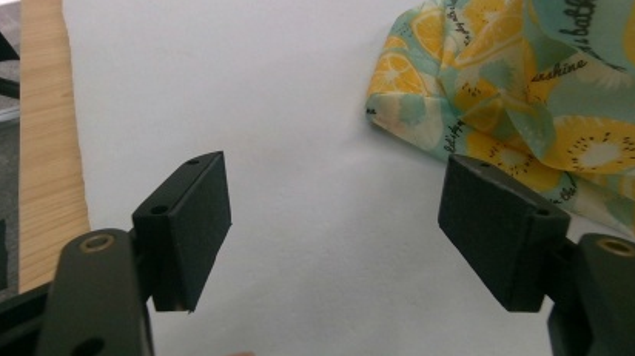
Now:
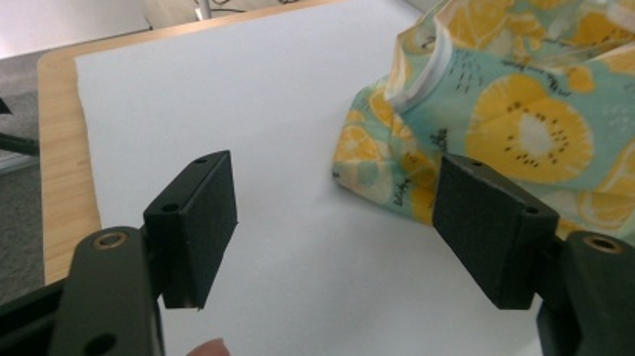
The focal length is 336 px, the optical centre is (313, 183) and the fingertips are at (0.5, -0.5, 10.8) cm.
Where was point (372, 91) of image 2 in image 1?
[416, 15]
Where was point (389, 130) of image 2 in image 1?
[437, 61]
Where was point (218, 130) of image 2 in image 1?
[226, 58]
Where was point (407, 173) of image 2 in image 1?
[460, 113]
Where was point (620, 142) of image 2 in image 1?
out of view
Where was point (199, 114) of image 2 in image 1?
[204, 40]
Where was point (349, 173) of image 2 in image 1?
[388, 108]
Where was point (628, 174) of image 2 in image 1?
out of view
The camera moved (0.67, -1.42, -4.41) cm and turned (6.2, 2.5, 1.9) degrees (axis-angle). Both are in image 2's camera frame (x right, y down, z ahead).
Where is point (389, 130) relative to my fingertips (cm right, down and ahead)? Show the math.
Match in image 1: (437, 61)
Lens distortion: small
Without the rotation = (437, 61) rotated by (-6.2, -2.5, -1.9) degrees = (414, 99)
Shift in y = 99 - 130 = -31 px
Pixels from centre = 99 - 183 = -84 px
Depth = (focal length * move down - pixels from centre * move ahead) / shift = (336 * (-1.42) - (-84) * (-4.41)) / (-31) = (-477.12 - 370.44) / (-31) = -847.56 / (-31) = 27.3 cm
Right of the camera = (x - centre x) * depth / focal length = (389 - 313) * 27.3 / 336 = 6.2 cm
Down from the camera = (y - centre y) * depth / focal length = (130 - 183) * 27.3 / 336 = -4.3 cm
From the fingertips = (right, down, depth) - fingertips = (6.2, -4.3, 27.3) - (0.5, -0.5, 10.8) = (5.7, -3.8, 16.5) cm
Would the fingertips close on that exact spot? no
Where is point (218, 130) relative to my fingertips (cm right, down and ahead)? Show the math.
Match in image 1: (226, 58)
Lens distortion: small
Without the rotation = (226, 58) rotated by (-6.2, -2.5, -1.9) degrees = (210, 100)
Shift in y = 100 - 130 = -30 px
Pixels from centre = 100 - 183 = -83 px
Depth = (focal length * move down - pixels from centre * move ahead) / shift = (336 * (-1.42) - (-83) * (-4.41)) / (-30) = (-477.12 - 366.03) / (-30) = -843.15 / (-30) = 28.1 cm
Right of the camera = (x - centre x) * depth / focal length = (218 - 313) * 28.1 / 336 = -7.9 cm
Down from the camera = (y - centre y) * depth / focal length = (130 - 183) * 28.1 / 336 = -4.4 cm
From the fingertips = (right, down, depth) - fingertips = (-7.9, -4.4, 28.1) - (0.5, -0.5, 10.8) = (-8.4, -3.9, 17.3) cm
Would the fingertips close on that exact spot? no
